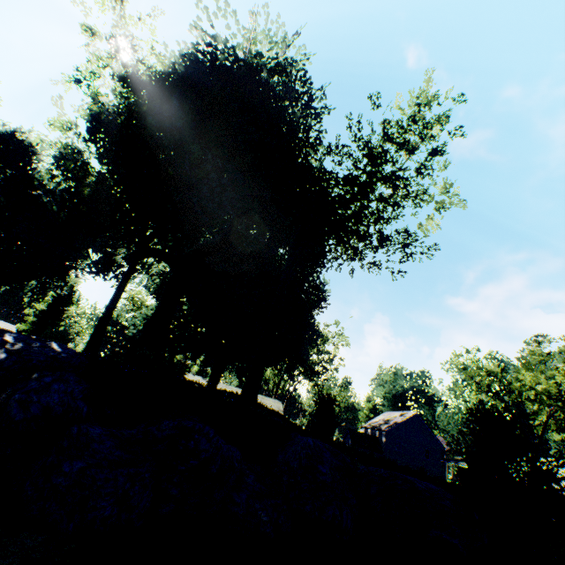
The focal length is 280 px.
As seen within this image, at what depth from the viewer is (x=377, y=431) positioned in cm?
5097

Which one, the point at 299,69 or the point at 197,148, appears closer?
the point at 197,148

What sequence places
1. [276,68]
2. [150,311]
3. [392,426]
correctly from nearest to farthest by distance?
1. [276,68]
2. [150,311]
3. [392,426]

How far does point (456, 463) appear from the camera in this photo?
2398 cm

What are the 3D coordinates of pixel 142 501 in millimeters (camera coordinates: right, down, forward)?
(-2978, 4668, 6012)

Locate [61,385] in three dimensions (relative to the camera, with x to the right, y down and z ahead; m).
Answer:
(-6.03, 2.81, 7.71)

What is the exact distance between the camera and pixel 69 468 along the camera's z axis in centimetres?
595

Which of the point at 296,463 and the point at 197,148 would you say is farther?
the point at 197,148

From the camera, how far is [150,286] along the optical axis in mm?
33938

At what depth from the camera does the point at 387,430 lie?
47.9m

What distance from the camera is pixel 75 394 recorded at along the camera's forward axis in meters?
7.70

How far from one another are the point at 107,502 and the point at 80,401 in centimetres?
292

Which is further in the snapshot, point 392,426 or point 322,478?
point 392,426

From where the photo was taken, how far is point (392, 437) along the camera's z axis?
48.1m

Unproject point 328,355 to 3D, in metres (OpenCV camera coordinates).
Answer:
(9.92, 15.58, 60.44)

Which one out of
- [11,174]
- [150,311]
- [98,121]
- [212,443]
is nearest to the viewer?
[212,443]

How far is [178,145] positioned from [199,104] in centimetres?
383

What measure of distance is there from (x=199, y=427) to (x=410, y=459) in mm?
52844

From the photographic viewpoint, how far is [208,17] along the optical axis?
16906mm

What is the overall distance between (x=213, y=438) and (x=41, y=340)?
7.41 meters

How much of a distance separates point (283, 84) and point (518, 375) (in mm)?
43246

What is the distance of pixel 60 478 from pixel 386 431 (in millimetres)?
51809

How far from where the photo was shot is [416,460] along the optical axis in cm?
4716
